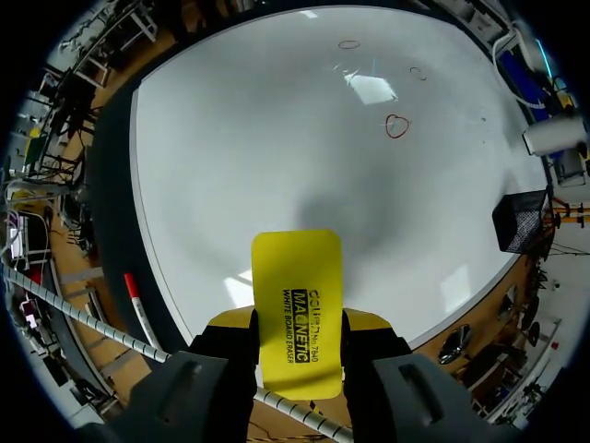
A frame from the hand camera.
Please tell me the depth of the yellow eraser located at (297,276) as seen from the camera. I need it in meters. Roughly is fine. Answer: Approximately 0.09 meters
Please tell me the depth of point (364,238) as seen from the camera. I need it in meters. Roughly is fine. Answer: Approximately 0.19 meters
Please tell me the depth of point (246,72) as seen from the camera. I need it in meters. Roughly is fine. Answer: Approximately 0.19 meters
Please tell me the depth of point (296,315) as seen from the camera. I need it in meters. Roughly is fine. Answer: Approximately 0.09 meters
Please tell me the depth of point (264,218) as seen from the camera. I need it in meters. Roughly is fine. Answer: Approximately 0.19 meters
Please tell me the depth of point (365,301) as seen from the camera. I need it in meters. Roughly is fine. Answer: Approximately 0.19 meters
